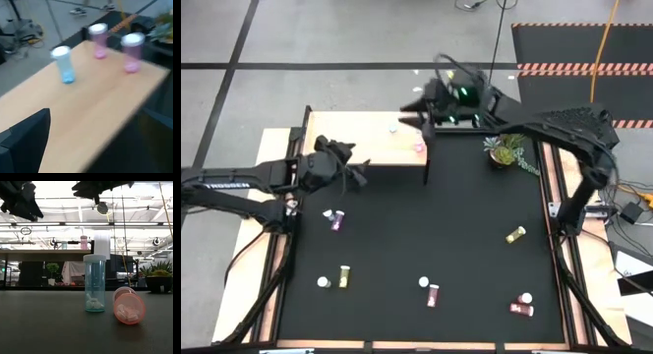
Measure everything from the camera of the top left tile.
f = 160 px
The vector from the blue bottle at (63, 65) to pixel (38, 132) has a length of 0.180 m.
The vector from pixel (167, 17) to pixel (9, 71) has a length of 2.036 m.
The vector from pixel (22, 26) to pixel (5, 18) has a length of 0.747 m.
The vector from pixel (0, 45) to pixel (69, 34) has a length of 1.027 m.
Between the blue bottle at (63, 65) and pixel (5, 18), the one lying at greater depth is pixel (5, 18).
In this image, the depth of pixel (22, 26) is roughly 2.776 m.
